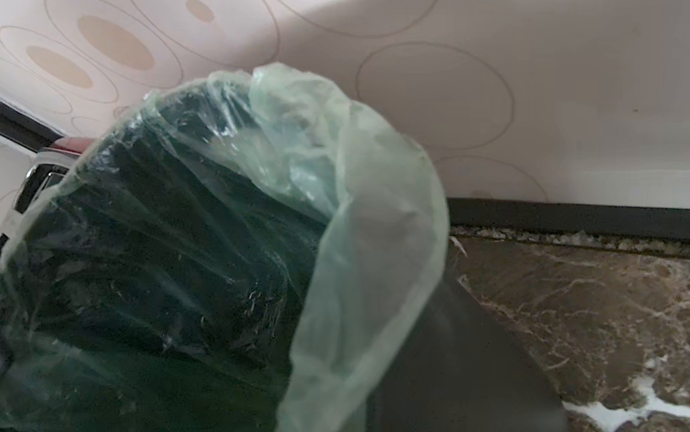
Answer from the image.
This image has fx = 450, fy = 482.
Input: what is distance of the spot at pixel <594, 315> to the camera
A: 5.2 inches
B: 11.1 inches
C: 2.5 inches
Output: B
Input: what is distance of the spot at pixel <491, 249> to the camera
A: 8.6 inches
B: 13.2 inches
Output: B
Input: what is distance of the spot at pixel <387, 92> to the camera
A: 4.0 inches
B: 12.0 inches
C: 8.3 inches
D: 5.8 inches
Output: B
